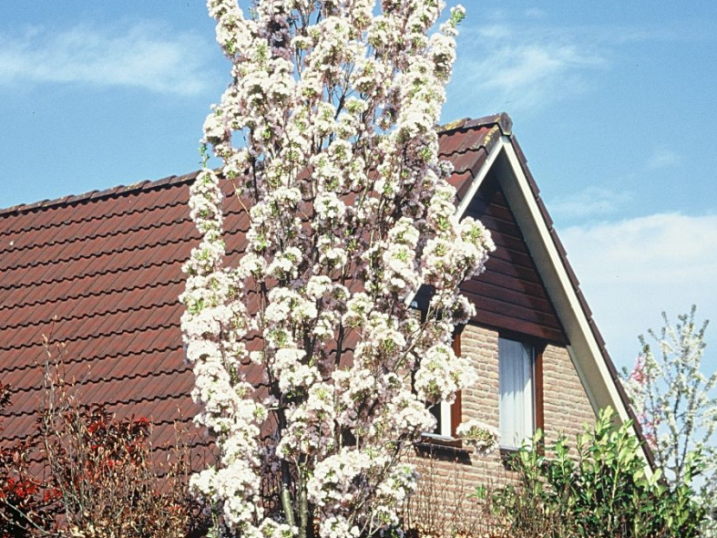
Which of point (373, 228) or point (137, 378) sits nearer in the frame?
point (373, 228)

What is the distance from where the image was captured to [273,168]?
40.5 ft

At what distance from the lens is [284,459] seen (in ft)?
39.3

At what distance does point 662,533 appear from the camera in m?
15.6

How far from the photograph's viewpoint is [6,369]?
1801 centimetres

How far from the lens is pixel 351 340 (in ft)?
49.3

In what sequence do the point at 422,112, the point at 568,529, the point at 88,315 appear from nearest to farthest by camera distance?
the point at 422,112, the point at 568,529, the point at 88,315

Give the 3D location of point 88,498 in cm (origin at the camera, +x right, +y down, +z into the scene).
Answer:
(-253, 215, 1369)

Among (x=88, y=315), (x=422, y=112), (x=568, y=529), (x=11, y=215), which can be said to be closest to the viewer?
(x=422, y=112)

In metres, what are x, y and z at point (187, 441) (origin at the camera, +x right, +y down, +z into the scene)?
(-1.68, 1.70, 14.32)

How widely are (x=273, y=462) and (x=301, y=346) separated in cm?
105

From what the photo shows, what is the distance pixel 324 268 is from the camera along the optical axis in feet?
40.5

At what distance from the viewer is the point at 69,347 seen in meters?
17.8

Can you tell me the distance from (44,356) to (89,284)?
55.0 inches

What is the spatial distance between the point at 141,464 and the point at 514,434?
6.33 meters

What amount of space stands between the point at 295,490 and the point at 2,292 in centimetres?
872

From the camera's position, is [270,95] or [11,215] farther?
[11,215]

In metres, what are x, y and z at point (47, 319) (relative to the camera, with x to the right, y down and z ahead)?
(-3.97, 0.65, 18.62)

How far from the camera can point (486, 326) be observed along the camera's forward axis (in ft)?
60.5

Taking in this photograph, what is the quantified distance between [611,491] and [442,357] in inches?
197

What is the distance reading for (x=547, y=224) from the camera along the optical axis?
19.2 m

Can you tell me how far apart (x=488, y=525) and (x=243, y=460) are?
371 cm
